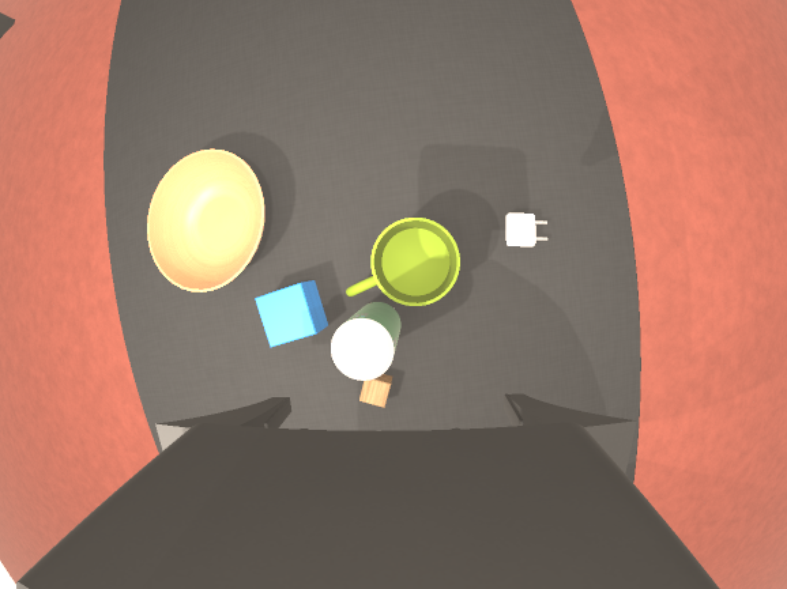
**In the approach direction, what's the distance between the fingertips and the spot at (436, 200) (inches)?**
12

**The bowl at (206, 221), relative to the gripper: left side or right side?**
left

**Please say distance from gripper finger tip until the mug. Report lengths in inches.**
12

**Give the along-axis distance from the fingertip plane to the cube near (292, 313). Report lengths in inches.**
10

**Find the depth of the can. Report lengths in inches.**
12

